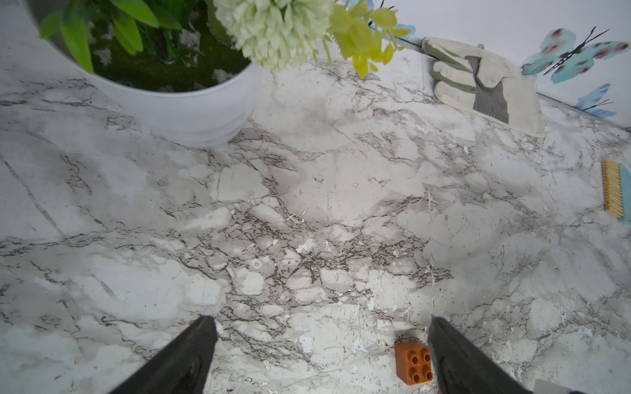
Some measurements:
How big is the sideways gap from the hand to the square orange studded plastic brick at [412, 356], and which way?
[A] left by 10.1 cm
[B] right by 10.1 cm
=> B
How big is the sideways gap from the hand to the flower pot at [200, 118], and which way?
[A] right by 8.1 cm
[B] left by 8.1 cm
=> B
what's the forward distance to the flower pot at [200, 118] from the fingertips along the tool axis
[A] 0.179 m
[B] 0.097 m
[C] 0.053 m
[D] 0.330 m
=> B
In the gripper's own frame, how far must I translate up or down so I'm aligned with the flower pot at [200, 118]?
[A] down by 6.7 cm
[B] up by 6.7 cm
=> B
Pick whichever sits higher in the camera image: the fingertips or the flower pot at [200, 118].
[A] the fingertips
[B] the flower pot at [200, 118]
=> B
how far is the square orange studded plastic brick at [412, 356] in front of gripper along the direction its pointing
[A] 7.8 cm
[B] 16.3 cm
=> A
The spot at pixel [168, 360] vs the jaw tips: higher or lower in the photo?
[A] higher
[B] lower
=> B
